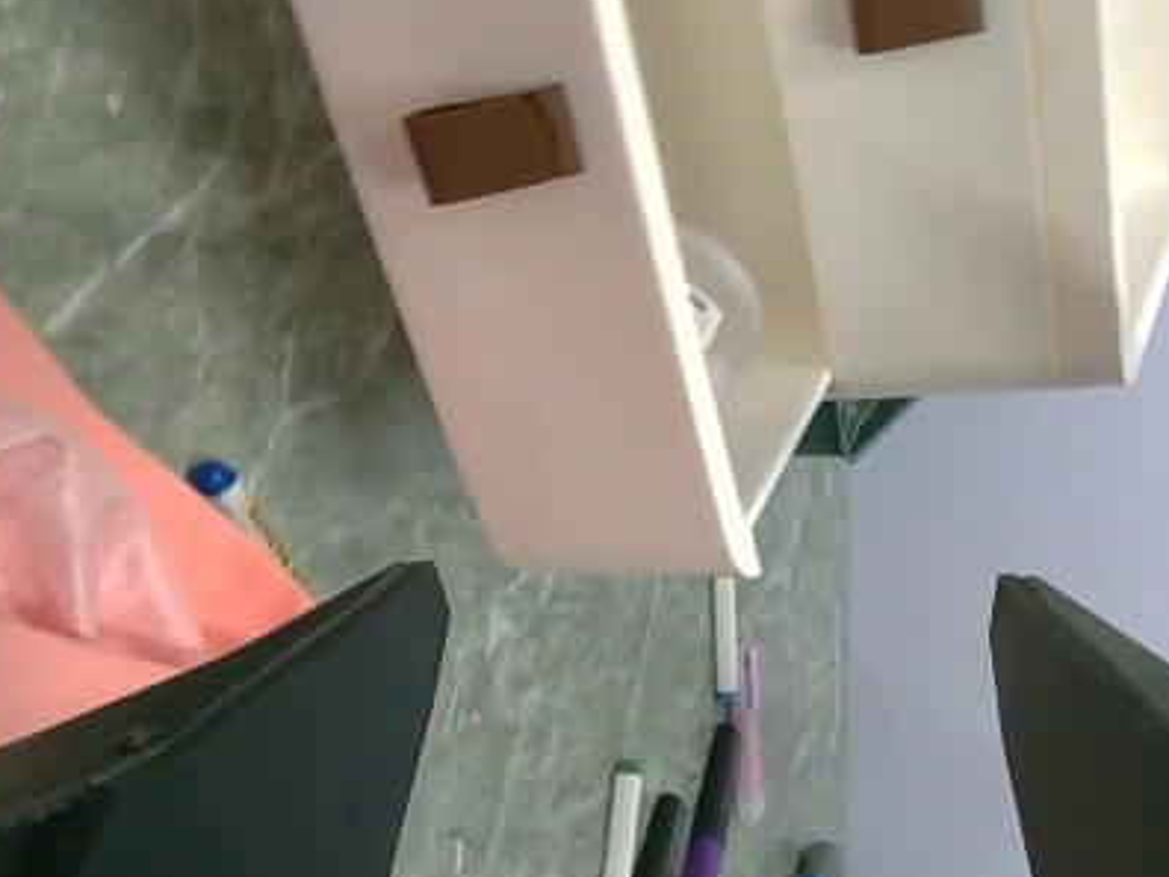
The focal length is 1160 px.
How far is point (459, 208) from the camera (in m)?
0.278
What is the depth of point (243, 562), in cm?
31.9
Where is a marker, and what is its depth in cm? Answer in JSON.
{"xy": [656, 875], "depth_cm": 59.1}
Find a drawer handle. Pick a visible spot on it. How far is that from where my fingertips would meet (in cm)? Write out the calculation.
Where the fingertips would meet: pixel (714, 594), depth ≈ 14.9 cm
Drawer handle: pixel (506, 140), depth ≈ 25.7 cm
Ahead = object depth − fingertip depth = 25.7 − 14.9 = 10.8 cm
Right of the fingertips ≈ -5.1 cm
Down from the fingertips ≈ -8.8 cm
Distance = √(ahead² + right² + down²) = √(10.8² + (-5.1)² + (-8.8)²) = 14.8 cm
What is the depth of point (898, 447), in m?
1.049
